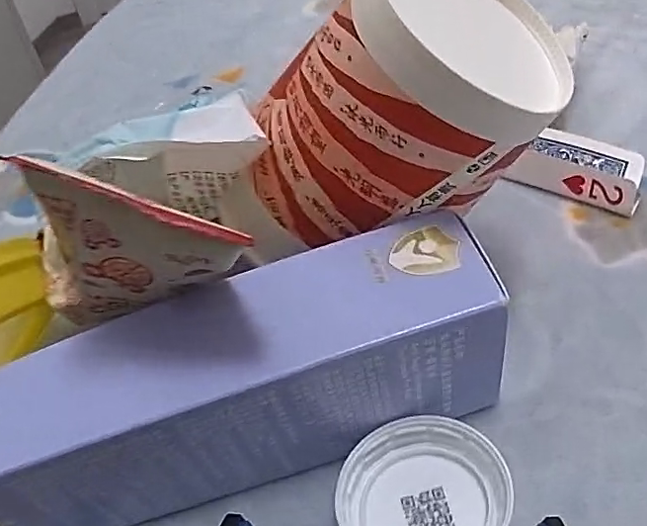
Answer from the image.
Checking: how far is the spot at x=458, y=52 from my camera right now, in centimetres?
Roughly 11.5 centimeters from the viewpoint.

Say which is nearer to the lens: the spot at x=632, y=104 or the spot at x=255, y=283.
The spot at x=255, y=283 is closer to the camera.

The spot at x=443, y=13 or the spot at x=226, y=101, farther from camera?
It would be the spot at x=226, y=101.

